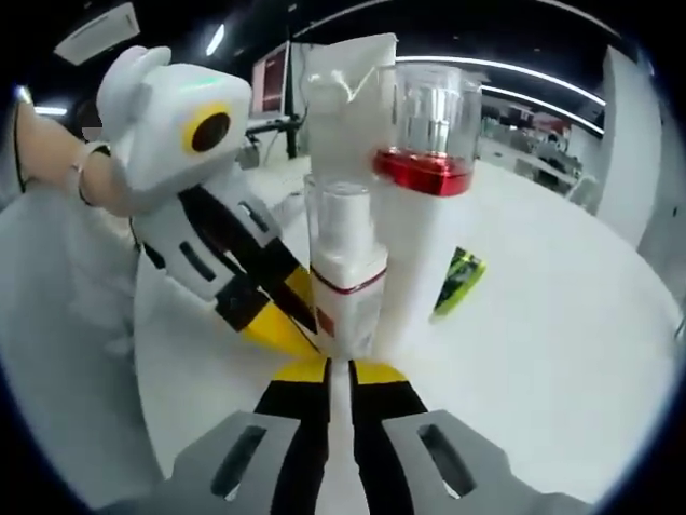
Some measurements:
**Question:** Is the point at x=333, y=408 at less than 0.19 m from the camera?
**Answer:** Yes.

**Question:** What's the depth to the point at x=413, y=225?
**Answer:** 8.6 cm.

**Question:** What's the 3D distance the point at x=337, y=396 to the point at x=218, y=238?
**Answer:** 13.1 cm.

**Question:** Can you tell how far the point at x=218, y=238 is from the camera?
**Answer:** 13.9 cm.

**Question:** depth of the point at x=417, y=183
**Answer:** 7.7 cm.

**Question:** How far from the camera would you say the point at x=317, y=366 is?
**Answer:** 9.5 cm.

